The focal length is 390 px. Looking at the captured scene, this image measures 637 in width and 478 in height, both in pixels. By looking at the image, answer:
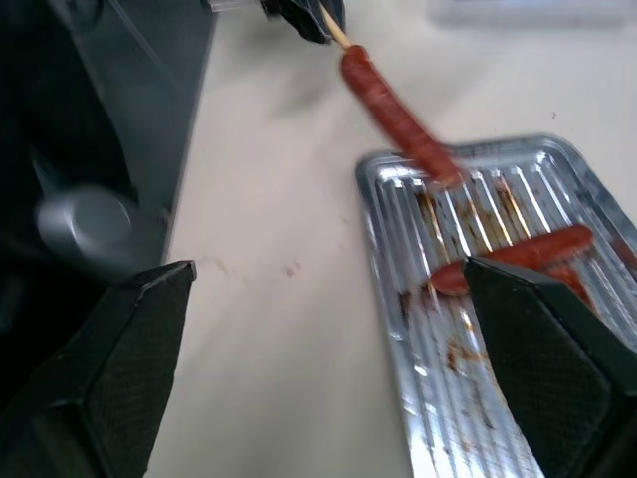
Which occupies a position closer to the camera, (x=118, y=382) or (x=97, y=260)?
(x=118, y=382)

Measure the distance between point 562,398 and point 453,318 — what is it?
0.148 m

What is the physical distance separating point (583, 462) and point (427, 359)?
0.141 metres

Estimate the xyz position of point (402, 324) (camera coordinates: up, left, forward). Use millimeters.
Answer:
(-45, -47, 204)

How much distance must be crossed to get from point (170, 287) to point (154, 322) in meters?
0.011

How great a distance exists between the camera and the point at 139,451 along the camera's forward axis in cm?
6.7

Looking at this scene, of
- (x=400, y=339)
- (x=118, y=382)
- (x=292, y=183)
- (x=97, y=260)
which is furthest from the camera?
(x=97, y=260)

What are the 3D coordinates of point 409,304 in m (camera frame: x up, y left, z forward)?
(-0.035, -0.052, 0.210)

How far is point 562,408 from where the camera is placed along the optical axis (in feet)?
0.207

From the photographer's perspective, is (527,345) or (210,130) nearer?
(527,345)

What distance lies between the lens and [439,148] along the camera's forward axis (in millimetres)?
222

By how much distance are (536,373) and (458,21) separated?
15.07 inches

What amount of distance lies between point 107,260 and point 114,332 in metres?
0.364

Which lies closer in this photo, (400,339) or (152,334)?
(152,334)

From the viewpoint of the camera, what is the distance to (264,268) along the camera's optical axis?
23.8 cm

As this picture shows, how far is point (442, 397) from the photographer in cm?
18.7

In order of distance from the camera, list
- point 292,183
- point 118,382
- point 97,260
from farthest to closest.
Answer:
point 97,260 > point 292,183 > point 118,382

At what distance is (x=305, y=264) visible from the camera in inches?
9.37

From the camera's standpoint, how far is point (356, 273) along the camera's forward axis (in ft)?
0.765

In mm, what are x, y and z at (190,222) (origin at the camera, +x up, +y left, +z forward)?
(10, 80, 256)

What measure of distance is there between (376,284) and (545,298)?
0.526ft

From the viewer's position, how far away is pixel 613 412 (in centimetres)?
5.4

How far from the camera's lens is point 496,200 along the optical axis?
0.805ft
